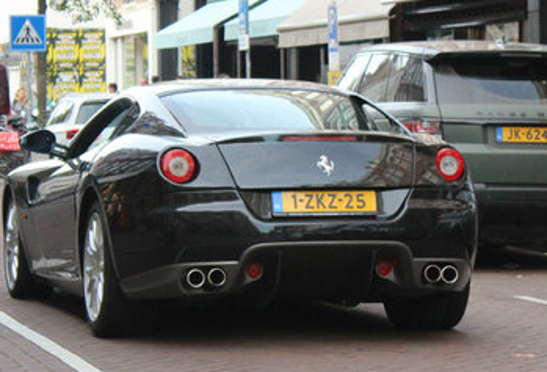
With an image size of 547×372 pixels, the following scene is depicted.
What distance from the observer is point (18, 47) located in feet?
100

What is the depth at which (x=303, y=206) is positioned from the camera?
336 inches

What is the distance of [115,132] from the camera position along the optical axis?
9.66 meters

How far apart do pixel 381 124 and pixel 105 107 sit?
1702mm

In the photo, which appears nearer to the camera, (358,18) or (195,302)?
(195,302)

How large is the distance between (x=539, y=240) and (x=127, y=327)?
499 cm

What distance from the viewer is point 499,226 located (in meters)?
13.1

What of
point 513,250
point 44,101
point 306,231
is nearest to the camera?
point 306,231

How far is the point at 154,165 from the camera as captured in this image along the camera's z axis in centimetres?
860

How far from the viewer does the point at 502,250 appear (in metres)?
15.7

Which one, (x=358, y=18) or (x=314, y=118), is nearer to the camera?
(x=314, y=118)

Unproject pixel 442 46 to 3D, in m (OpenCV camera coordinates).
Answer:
(1.32, -1.08, 13.35)

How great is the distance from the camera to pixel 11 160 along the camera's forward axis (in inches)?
1266

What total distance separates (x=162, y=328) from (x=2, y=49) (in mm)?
60601

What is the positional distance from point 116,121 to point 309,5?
21.4 meters

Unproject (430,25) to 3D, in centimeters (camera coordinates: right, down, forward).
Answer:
(253, -258, 2774)

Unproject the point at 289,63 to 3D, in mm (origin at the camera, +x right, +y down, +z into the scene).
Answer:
(338, -2634, 37014)

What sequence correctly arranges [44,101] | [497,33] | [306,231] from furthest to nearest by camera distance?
1. [44,101]
2. [497,33]
3. [306,231]

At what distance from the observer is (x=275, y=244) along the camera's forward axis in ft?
27.6

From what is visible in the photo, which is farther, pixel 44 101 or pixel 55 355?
pixel 44 101

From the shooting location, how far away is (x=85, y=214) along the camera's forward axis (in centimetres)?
949

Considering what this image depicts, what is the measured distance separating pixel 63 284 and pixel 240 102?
1.65 m

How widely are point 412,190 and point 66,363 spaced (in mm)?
1947
